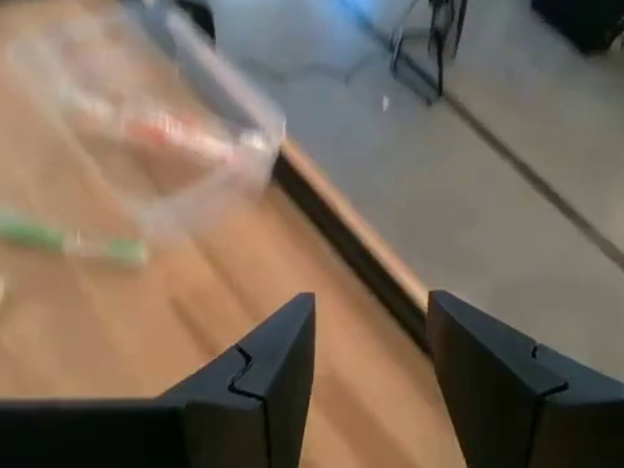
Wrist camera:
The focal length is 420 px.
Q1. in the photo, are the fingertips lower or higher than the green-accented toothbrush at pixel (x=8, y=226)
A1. lower

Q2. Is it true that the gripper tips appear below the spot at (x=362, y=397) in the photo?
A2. no

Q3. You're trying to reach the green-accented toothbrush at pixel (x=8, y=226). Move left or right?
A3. left

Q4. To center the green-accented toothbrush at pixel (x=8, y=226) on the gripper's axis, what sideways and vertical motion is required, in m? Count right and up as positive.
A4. [-0.267, -0.053]

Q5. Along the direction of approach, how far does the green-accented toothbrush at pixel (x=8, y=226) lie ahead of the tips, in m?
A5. 0.207

